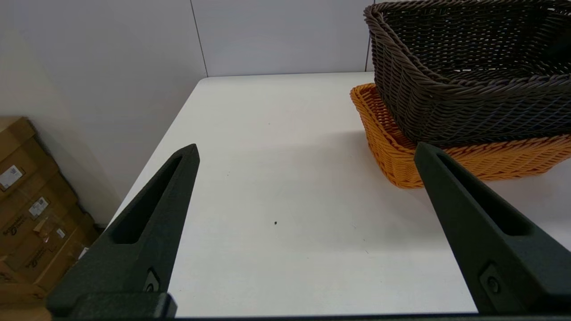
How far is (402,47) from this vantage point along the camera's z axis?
32.7 centimetres

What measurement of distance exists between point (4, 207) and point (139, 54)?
1.960ft

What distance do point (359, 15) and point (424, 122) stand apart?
0.415 meters

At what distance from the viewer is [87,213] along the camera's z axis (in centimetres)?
111.5

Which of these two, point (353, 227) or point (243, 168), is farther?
point (243, 168)

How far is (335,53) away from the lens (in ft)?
2.211

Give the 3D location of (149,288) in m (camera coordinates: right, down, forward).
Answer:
(-0.036, 0.032, 0.074)

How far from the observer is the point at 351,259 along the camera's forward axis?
0.323m

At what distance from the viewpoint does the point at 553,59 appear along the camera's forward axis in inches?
17.03

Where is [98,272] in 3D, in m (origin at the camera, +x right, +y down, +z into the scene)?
(-0.044, 0.025, 0.066)

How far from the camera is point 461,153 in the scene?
0.329 metres

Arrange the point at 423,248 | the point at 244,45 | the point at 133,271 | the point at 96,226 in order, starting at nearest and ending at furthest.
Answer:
the point at 133,271 < the point at 423,248 < the point at 244,45 < the point at 96,226

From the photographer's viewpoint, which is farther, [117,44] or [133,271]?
[117,44]

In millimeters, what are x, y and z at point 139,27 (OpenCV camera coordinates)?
(-339, -310, 645)

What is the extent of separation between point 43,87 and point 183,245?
733 millimetres

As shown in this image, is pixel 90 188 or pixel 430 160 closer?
pixel 430 160

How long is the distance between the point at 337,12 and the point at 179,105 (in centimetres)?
46.2

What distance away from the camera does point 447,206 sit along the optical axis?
10.0cm

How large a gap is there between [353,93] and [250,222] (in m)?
0.251

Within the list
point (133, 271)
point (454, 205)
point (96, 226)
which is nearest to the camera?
point (133, 271)

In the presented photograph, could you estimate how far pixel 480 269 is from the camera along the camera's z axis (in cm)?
8.2

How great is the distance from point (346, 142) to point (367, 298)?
0.266 meters

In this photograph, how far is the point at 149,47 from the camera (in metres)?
0.675
